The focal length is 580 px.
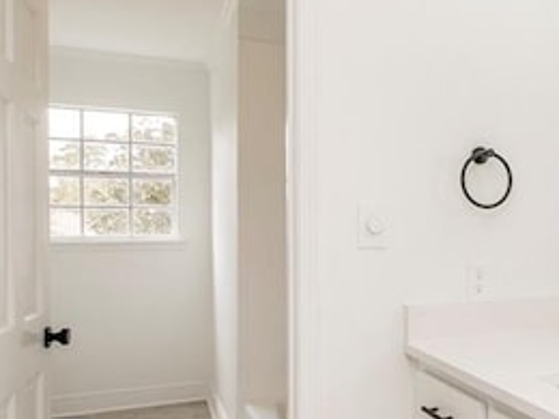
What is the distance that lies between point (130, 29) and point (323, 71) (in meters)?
2.66

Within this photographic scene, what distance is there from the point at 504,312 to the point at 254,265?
74.7 inches

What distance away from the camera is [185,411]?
4314mm

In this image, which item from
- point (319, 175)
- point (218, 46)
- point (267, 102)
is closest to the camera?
point (319, 175)

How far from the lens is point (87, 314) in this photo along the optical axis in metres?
4.39

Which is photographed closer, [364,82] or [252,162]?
[364,82]

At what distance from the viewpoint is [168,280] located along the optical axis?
4.51 m

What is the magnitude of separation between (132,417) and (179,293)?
0.87m

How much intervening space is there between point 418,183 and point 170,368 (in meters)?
3.31

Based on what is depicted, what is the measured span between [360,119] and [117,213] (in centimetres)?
325

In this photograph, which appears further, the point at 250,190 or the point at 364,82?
the point at 250,190

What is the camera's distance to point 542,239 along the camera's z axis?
5.60ft

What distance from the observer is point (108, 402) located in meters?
4.41

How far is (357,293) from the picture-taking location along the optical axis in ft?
5.24

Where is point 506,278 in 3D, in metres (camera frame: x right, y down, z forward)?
(0.70, 0.21, 1.68)

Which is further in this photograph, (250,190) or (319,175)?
(250,190)

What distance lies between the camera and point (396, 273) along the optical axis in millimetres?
1617

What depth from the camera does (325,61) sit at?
157 centimetres

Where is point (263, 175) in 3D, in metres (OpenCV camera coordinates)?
(-0.05, -0.19, 3.36)

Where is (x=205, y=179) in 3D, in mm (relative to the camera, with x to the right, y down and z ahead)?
(-488, -222, 4581)

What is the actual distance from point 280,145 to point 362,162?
1.82 m

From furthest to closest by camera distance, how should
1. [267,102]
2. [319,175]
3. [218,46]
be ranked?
[218,46] → [267,102] → [319,175]

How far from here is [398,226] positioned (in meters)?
1.61
